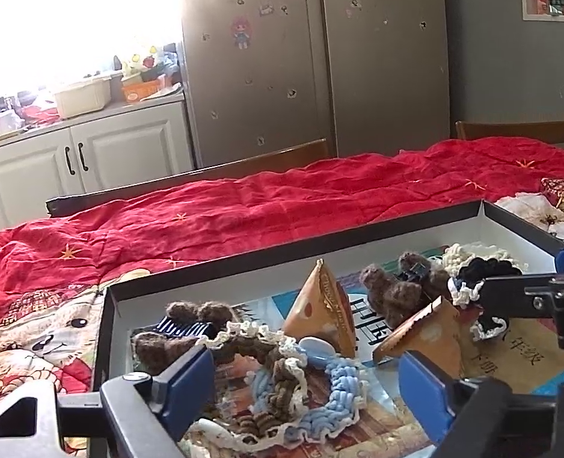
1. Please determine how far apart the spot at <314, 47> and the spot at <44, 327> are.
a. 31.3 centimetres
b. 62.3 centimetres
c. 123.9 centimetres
c.
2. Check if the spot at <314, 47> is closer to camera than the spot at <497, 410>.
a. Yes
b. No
b.
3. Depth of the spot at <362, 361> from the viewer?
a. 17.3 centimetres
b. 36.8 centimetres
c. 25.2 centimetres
c.
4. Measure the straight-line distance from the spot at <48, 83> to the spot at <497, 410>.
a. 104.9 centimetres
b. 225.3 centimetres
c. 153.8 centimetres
b.
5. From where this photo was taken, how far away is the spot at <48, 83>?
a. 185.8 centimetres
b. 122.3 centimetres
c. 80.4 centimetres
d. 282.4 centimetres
a.
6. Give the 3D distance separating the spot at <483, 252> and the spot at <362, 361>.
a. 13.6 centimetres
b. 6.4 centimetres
a.
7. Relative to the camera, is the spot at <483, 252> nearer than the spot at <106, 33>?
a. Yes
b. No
a.
